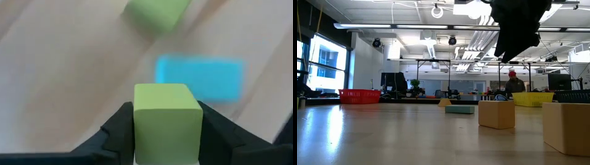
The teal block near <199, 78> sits 13.2 centimeters from the camera.
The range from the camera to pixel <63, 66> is 12.9 centimeters.
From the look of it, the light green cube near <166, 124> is 8.5 centimeters from the camera.
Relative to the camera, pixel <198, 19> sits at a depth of 14.9 centimeters.
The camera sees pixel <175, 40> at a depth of 14.7 centimeters.
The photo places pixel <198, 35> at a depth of 15.1 centimeters.
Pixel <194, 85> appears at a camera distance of 13.2 centimeters.
